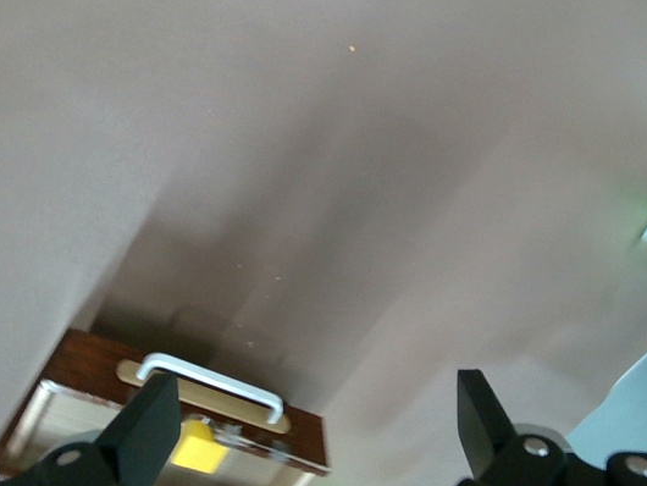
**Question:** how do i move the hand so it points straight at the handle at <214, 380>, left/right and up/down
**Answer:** Move 13.6cm to the left and 17.4cm down.

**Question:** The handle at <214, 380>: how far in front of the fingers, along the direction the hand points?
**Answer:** 34.0cm more.

